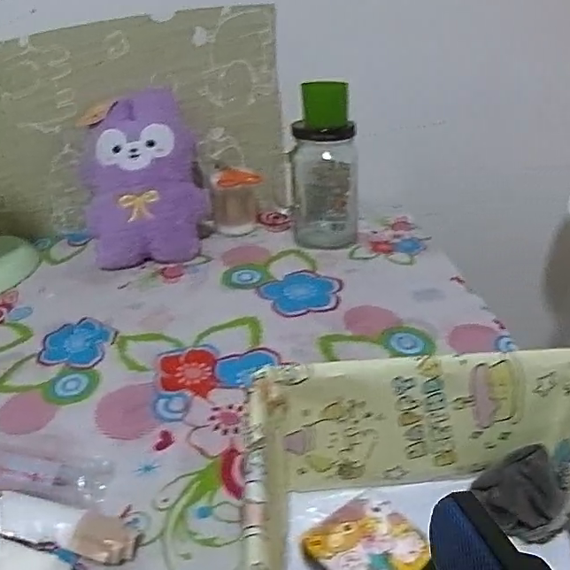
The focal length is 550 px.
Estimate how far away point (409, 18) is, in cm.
58.1
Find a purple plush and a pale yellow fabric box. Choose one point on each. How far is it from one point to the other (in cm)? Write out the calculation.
Purple plush: at (142, 184), depth: about 58.4 cm
Pale yellow fabric box: at (430, 392), depth: about 26.3 cm
Gap across the image: about 27.5 cm
Depth gap = 58.4 - 26.3 = 32.1 cm
Distance = sqrt(gap across the image^2 + depth gap^2) = sqrt(27.5^2 + 32.1^2) = 42.3 cm
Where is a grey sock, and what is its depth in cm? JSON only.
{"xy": [527, 494], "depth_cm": 23.3}
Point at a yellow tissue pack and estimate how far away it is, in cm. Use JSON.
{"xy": [373, 556], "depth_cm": 23.9}
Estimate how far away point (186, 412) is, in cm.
39.8
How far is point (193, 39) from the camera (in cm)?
60.4
